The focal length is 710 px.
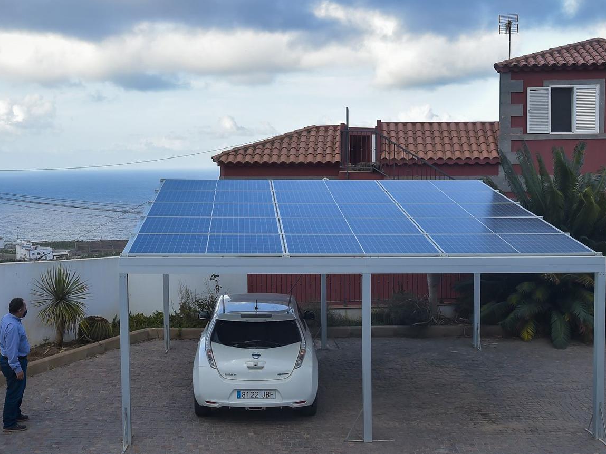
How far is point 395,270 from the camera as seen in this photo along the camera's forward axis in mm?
8561

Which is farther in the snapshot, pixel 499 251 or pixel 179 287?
pixel 179 287

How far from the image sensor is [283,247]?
28.3ft

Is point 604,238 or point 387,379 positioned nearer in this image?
point 387,379

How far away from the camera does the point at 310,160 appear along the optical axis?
19308 millimetres

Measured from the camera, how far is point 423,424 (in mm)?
9368

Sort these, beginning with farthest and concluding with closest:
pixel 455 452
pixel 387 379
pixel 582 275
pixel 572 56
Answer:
pixel 572 56, pixel 582 275, pixel 387 379, pixel 455 452

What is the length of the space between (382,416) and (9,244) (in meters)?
64.3

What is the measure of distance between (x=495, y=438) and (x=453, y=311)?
730 centimetres

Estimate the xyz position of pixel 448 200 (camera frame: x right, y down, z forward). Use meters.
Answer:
(2.37, -0.42, 11.55)

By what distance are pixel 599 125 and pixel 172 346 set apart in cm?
1202

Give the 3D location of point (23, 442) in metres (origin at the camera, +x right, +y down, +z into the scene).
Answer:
(-3.38, 2.61, 8.52)

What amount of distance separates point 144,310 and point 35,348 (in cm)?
305

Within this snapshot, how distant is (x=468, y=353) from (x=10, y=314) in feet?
27.3

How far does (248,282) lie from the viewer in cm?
1663

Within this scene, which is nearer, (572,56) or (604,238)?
(604,238)

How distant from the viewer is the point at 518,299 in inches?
578

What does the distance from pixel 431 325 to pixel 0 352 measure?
8.63 meters

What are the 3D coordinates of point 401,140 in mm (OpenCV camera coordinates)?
(2884, -2525, 20714)

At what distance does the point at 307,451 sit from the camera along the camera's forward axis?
8.38 metres

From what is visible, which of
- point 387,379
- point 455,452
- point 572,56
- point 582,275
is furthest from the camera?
point 572,56

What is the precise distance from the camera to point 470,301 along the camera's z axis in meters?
15.6

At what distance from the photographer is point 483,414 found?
9.78 meters
